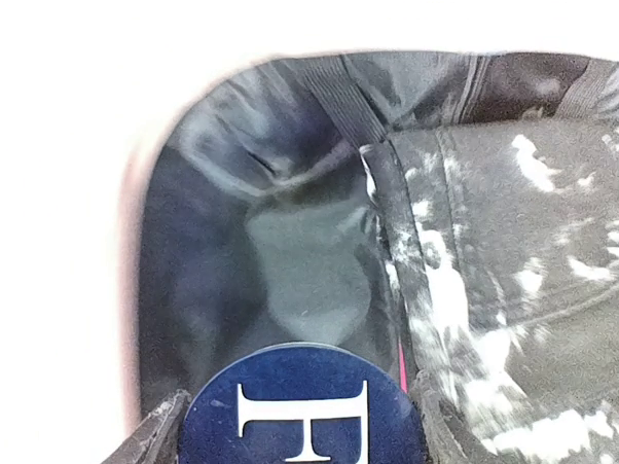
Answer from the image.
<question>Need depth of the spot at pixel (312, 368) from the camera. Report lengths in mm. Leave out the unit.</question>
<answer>76</answer>
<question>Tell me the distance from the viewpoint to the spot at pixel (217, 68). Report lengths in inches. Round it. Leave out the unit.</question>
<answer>6</answer>
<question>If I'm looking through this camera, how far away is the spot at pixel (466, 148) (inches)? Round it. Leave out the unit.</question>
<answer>7</answer>
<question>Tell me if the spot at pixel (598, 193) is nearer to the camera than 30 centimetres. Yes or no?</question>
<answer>yes</answer>
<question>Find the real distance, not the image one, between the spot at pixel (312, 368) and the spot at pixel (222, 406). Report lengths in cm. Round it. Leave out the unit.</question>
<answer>2</answer>
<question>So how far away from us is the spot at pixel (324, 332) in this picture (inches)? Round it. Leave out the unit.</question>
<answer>8</answer>
